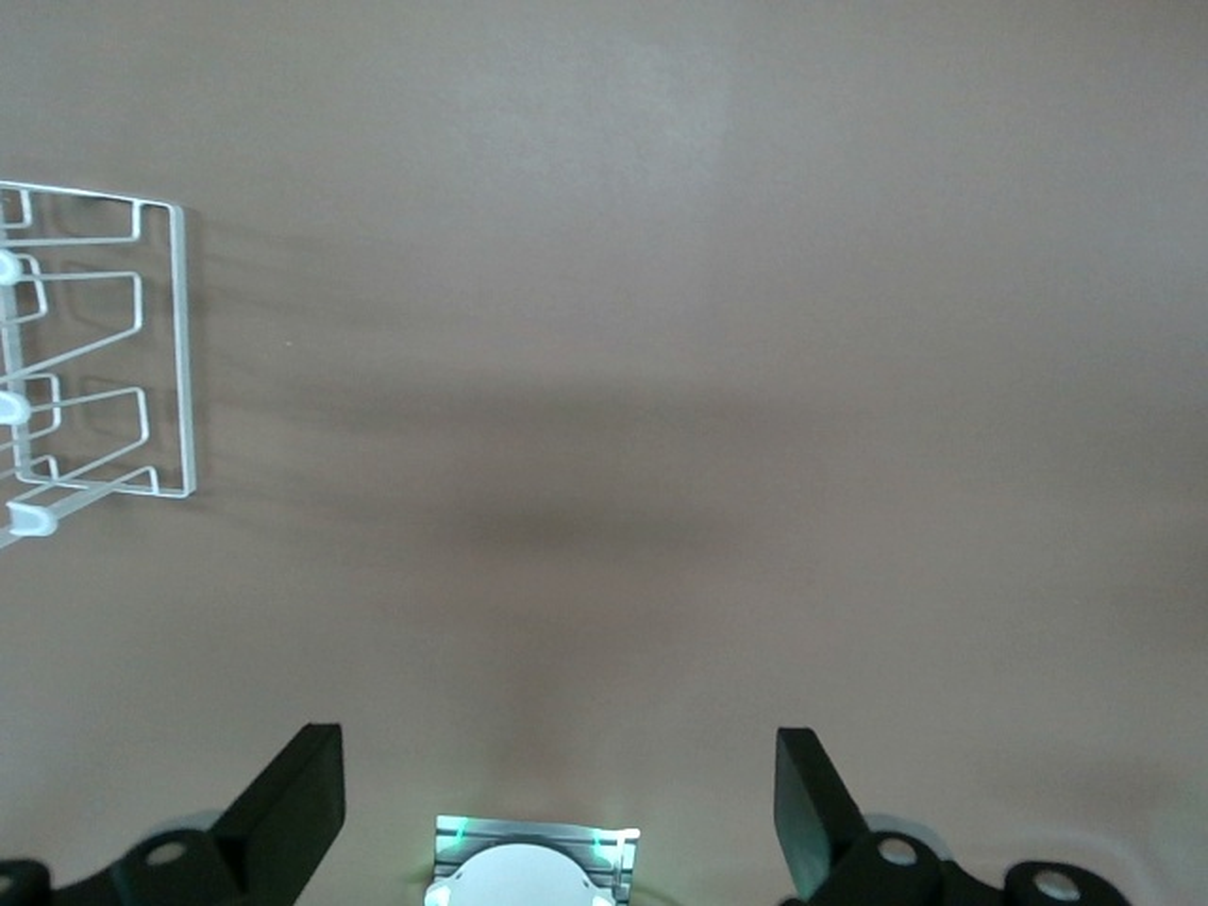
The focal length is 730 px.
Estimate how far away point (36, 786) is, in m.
0.69
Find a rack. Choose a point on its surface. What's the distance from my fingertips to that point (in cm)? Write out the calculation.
Where the fingertips would meet: at (564, 737), depth ≈ 16.4 cm
Rack: at (95, 268), depth ≈ 54.3 cm
Ahead = object depth - fingertip depth = 54.3 - 16.4 = 37.9 cm
Right of the fingertips ≈ -37.5 cm
Down from the fingertips ≈ -20.6 cm
Distance = √(ahead² + right² + down²) = √(37.9² + (-37.5)² + (-20.6)²) = 57.2 cm
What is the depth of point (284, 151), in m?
0.52
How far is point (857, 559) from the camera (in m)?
0.62
